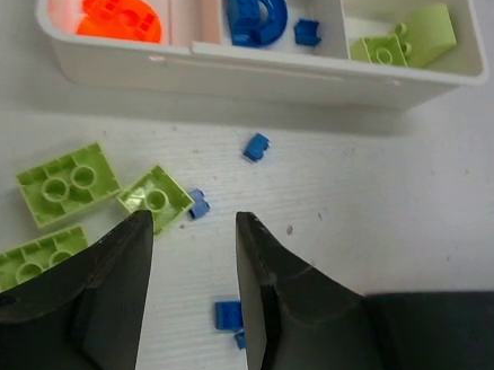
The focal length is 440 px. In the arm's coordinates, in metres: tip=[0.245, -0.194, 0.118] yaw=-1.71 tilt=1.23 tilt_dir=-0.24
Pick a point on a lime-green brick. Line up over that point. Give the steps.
Lime-green brick: at (64, 186)
Where the gripper would land: (152, 264)
Gap right in the image ≈ -0.052 m
Gap up in the image ≈ 0.037 m
Image right, in the arm's axes = (cos(yaw), sin(yaw)) = (cos(-1.71), sin(-1.71)) = (-0.139, -0.990)
Image up, in the arm's axes = (-sin(yaw), cos(yaw)) = (0.990, -0.139)
Move = gap right * image right + gap up * image up = -0.052 * (-0.139, -0.990) + 0.037 * (0.990, -0.139) = (0.044, 0.046) m
Goal = tip + move = (0.245, -0.194) + (0.044, 0.046) = (0.289, -0.148) m
Distance to move = sqrt(0.044^2 + 0.046^2) = 0.064 m
Lined up to begin with (within 0.02 m)? 0.064 >= 0.02, so no
